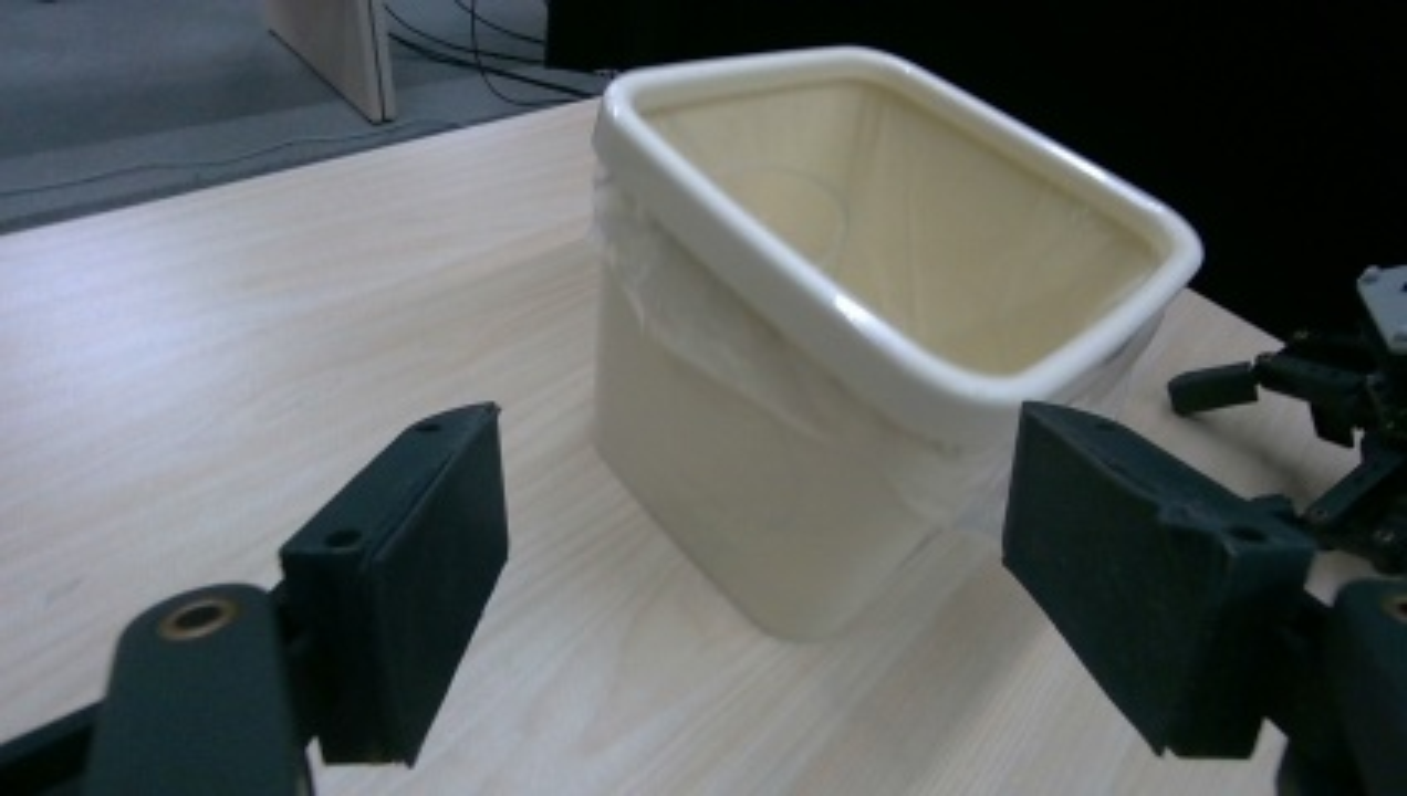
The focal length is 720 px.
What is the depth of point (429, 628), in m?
0.08
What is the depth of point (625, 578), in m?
0.28
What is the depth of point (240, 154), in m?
1.49
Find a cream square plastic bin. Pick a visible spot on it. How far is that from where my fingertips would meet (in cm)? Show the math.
Where the fingertips would meet: pixel (764, 446), depth ≈ 11.4 cm
Cream square plastic bin: pixel (887, 273), depth ≈ 33.8 cm
Ahead = object depth - fingertip depth = 33.8 - 11.4 = 22.4 cm
Right of the fingertips ≈ 7.7 cm
Down from the fingertips ≈ -6.6 cm
Total distance = √(ahead² + right² + down²) = √(22.4² + 7.7² + (-6.6)²) = 24.6 cm
